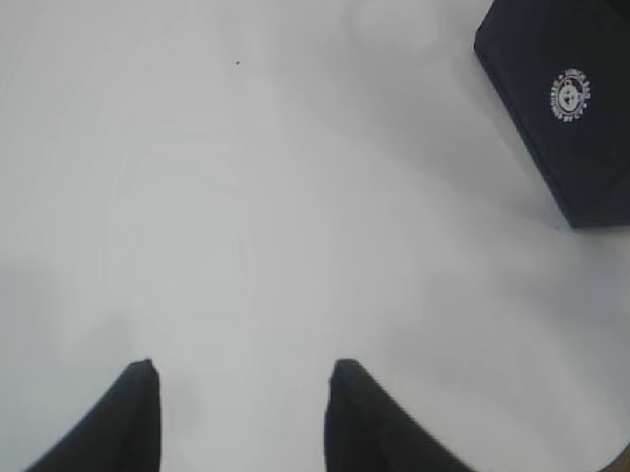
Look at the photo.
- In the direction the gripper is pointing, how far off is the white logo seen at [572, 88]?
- Roughly 332 millimetres
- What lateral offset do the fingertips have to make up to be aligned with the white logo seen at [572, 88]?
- Right by 221 millimetres
